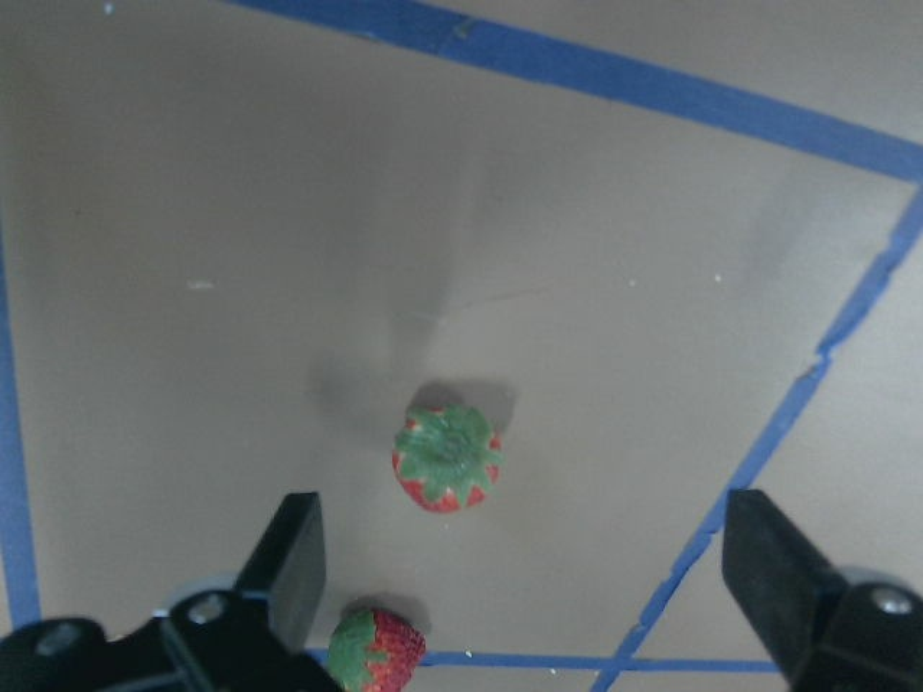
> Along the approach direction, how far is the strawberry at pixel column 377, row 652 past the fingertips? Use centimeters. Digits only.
6.3
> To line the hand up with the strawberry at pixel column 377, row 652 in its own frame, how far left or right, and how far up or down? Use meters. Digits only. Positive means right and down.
[-0.047, 0.086]
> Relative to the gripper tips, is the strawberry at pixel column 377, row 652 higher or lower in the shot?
lower
